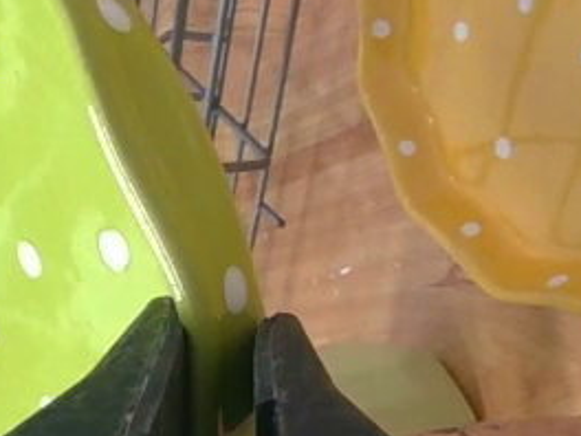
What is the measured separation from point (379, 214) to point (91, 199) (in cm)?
25.0

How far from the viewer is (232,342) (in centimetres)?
13.0

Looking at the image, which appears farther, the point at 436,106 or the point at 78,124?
the point at 436,106

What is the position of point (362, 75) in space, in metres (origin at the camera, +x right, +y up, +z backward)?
(0.027, 0.054, -0.360)

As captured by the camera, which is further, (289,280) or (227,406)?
(289,280)

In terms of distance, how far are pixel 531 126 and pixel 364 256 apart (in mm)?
122

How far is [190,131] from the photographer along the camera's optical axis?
13.6 cm

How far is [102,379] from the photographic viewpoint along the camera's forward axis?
106mm

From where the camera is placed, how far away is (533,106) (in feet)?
1.02

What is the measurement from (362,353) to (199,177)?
23.8 centimetres

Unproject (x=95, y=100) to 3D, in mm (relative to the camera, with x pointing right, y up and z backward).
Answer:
(-26, 16, -126)

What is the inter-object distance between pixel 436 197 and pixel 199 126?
21.6cm

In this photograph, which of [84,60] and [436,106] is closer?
[84,60]

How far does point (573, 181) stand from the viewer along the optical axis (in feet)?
0.98

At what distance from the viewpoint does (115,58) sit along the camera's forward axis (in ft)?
0.43

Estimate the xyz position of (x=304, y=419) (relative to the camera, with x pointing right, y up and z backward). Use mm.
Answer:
(1, -20, -95)

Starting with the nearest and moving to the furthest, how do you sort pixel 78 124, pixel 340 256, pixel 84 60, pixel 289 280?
pixel 84 60
pixel 78 124
pixel 340 256
pixel 289 280

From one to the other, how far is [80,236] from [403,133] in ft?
0.66

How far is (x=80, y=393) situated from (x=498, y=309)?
0.27m

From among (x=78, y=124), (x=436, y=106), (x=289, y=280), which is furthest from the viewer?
(x=289, y=280)

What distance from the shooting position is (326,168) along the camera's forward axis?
434 millimetres

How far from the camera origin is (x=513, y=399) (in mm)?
344

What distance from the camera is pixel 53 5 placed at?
12.9 centimetres
